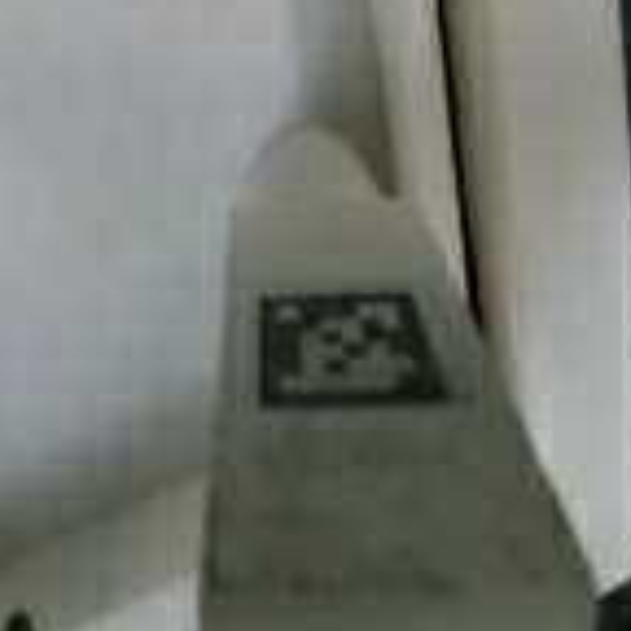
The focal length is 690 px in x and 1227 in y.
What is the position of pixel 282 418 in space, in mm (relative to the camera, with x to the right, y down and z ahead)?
(-3, 6, 70)

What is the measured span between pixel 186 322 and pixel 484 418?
0.258 ft

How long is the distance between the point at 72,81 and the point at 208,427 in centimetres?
4.6

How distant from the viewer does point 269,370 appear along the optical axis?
0.077 metres

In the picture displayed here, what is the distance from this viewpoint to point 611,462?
12.5 centimetres

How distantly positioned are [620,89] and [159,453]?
0.091 m

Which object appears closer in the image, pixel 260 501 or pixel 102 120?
pixel 260 501

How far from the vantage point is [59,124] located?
12.6 cm

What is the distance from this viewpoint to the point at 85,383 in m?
0.135

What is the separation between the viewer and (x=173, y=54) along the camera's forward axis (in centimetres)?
12.7

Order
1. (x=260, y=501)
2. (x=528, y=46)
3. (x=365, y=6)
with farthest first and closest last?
(x=365, y=6) → (x=528, y=46) → (x=260, y=501)

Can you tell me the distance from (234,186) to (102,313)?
2.9 centimetres

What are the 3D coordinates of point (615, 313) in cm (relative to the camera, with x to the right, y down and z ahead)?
(5.0, 0.0, 11.9)

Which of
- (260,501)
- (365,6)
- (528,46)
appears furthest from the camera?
(365,6)

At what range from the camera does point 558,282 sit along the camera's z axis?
117 mm

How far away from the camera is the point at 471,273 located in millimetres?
122

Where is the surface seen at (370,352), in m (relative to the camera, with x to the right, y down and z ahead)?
(0.006, 0.002, 0.079)

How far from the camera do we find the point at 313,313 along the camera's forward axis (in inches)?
3.41

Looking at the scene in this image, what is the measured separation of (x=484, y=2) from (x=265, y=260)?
41mm

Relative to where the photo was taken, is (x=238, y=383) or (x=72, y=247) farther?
(x=72, y=247)

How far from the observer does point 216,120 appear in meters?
0.129

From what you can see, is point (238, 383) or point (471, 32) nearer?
point (238, 383)

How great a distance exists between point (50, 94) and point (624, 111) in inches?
3.87
